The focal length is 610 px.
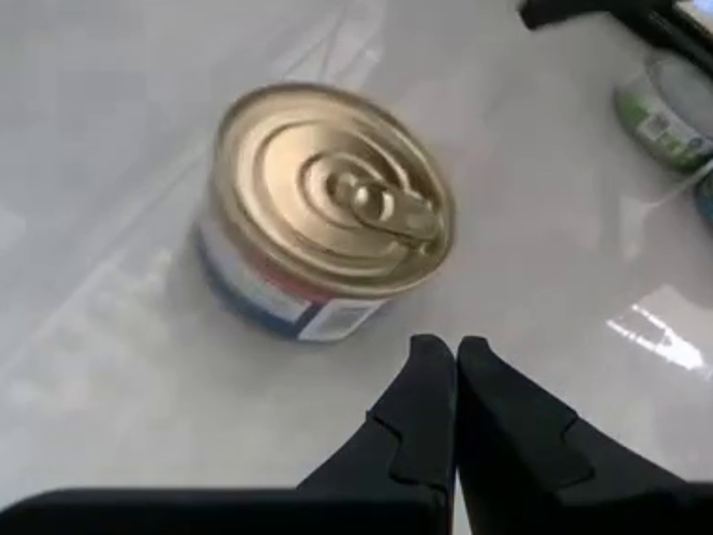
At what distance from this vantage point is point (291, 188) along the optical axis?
0.636 ft

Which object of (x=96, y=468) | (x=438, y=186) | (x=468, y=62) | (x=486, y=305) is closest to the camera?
(x=96, y=468)

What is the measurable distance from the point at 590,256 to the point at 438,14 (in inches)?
7.18

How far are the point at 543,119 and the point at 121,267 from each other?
0.269 meters

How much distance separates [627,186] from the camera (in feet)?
1.207

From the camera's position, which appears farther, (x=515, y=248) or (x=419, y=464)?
(x=515, y=248)

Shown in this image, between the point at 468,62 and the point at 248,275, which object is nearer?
the point at 248,275

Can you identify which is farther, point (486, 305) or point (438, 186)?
point (486, 305)

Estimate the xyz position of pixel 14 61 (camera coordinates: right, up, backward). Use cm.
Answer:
(-12.5, 7.5, -22.8)

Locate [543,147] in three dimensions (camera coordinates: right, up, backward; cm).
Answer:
(11.0, 7.0, -35.0)

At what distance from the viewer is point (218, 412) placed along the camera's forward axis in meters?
0.190

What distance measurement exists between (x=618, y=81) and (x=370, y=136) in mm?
303

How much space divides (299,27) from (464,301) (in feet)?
0.542

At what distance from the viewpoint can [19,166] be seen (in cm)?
20.6

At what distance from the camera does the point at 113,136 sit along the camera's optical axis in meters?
0.228

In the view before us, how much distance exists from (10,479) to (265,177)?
107 millimetres

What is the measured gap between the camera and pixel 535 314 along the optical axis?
0.272 meters

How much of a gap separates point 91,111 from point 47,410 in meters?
0.114

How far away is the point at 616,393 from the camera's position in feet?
0.877

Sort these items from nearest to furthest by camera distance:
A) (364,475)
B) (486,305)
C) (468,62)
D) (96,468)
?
(364,475), (96,468), (486,305), (468,62)

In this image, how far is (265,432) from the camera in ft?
0.631

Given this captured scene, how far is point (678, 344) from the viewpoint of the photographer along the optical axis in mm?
305

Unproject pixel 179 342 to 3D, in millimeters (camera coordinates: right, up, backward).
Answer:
(-56, -24, -197)
